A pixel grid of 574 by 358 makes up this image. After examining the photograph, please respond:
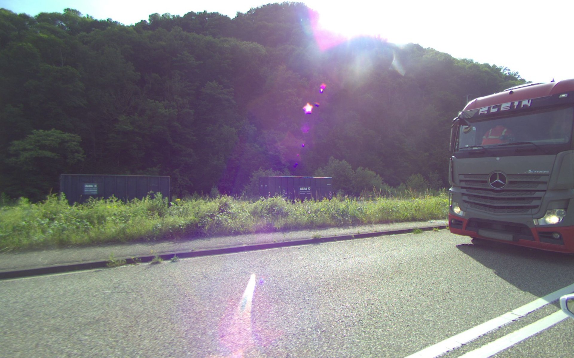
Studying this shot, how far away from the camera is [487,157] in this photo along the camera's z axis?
286 inches

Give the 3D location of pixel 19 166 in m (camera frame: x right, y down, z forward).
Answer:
(-49.31, -2.53, 53.78)

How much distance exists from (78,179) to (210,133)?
6024 cm

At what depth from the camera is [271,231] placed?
7.43 meters

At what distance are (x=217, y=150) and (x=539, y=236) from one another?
7430 cm

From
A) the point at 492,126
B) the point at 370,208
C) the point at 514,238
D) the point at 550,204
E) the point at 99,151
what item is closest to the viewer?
the point at 550,204

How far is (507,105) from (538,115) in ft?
5.44

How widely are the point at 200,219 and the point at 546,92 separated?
844 centimetres

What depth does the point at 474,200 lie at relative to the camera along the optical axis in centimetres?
754

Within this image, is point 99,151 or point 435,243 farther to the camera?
point 99,151

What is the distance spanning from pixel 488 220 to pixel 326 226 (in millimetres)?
4017

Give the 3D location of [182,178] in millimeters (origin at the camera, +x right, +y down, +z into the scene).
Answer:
(-25270, -676, 70009)

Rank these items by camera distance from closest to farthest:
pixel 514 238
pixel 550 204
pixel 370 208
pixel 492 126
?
pixel 550 204 → pixel 514 238 → pixel 492 126 → pixel 370 208

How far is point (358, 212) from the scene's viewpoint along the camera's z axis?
9.89 m

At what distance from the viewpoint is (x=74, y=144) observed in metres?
58.1

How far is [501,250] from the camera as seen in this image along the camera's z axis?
623 cm

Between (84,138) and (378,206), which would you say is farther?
(84,138)

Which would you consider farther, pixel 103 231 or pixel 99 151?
pixel 99 151

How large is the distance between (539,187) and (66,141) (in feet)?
231

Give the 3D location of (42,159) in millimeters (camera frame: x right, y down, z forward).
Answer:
(-48179, -4113, 57483)

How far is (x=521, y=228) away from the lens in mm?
6651

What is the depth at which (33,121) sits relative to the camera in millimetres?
60945

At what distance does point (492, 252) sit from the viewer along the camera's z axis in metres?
6.08
